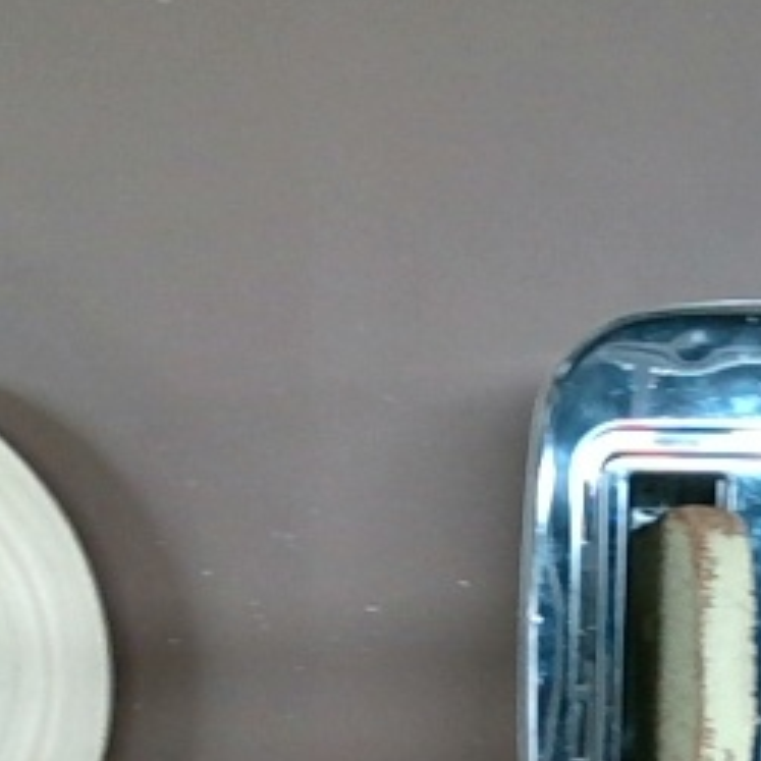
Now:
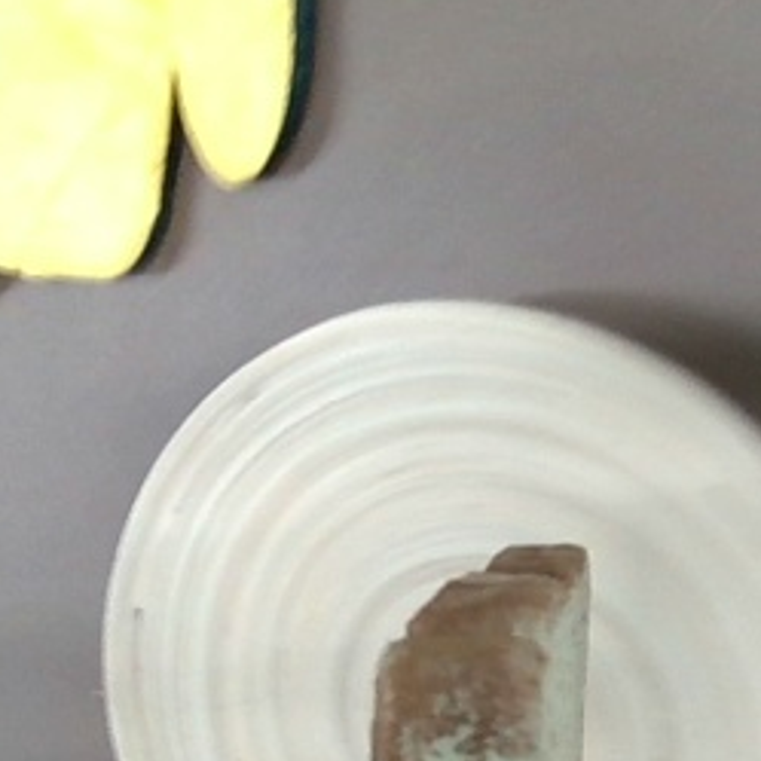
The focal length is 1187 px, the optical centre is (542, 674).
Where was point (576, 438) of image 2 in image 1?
out of view
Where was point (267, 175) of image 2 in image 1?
out of view
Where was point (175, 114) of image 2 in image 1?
out of view
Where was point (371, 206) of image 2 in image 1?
out of view
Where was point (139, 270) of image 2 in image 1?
out of view
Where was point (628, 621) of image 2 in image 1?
out of view
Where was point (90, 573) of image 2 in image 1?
out of view
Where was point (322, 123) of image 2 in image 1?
out of view
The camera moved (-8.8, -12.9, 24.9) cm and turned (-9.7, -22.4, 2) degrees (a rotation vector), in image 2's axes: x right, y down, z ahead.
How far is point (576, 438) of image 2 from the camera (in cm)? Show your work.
Match in image 1: out of view, so can't triangulate
Depth by eye ≈ 37.2 cm
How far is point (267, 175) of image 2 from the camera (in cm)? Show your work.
Match in image 1: out of view, so can't triangulate
Depth by eye ≈ 41.1 cm
